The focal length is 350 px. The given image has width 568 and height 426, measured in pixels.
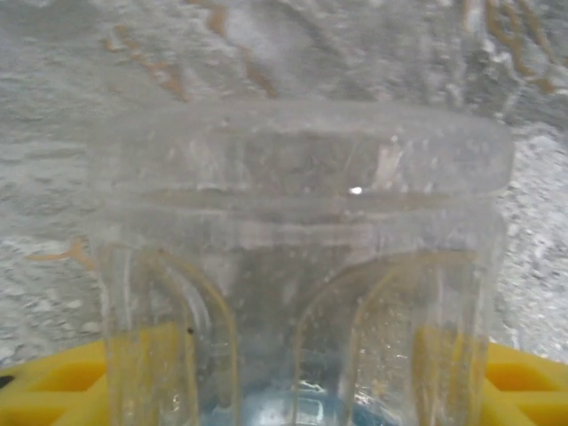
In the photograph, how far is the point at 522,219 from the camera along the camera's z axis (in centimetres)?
10.9

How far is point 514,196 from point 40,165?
133mm

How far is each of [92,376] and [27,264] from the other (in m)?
0.035

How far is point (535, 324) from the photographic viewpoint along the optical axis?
11.5cm

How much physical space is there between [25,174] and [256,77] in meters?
0.061

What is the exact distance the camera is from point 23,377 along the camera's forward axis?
0.066m

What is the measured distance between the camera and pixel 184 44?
0.281ft

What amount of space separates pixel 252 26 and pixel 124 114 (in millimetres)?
39

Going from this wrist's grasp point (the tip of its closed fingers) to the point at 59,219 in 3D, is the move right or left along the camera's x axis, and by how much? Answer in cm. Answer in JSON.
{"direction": "left", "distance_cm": 5.8}

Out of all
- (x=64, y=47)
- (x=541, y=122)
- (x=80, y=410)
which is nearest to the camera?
(x=80, y=410)

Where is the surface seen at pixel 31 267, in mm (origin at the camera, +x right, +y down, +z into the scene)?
(-64, 14, 86)

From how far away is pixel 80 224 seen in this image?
87 mm

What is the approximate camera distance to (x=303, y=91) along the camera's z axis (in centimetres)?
9.2

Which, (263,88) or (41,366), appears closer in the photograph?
(41,366)

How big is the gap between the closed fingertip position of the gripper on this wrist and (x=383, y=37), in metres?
0.086

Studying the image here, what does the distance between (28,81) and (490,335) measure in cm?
14.9

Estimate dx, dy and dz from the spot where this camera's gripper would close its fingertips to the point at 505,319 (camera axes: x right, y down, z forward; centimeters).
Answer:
(7.0, 0.0, 2.0)

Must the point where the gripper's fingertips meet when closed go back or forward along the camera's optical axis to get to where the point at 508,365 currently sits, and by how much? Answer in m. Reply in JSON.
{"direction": "back", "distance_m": 0.024}

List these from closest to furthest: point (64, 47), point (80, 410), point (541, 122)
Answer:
point (80, 410), point (64, 47), point (541, 122)

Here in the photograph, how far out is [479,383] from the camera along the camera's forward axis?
0.206ft

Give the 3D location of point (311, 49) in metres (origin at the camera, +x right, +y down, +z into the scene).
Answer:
(0.006, -0.043, 0.091)

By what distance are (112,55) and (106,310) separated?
6.4cm

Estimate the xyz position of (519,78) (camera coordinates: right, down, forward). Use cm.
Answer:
(6.9, -4.0, 10.3)

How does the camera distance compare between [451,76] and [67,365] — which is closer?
[67,365]

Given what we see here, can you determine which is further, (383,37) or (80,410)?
(383,37)

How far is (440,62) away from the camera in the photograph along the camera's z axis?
98mm

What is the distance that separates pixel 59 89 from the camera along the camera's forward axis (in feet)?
0.269
